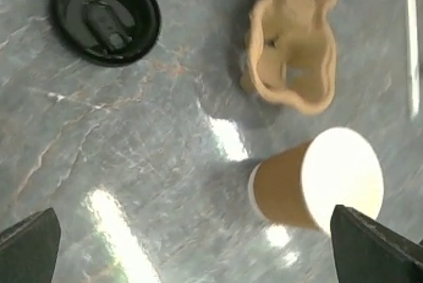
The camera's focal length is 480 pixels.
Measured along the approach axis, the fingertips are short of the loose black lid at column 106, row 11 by 263 mm.
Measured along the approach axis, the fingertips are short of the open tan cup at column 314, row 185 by 140 mm.
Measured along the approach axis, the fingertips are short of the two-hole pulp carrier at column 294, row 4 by 315 mm.
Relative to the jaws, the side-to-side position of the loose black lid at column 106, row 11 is 74 mm to the left.
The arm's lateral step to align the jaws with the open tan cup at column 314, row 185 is 91 mm to the right.
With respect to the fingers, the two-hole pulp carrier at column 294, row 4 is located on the right.
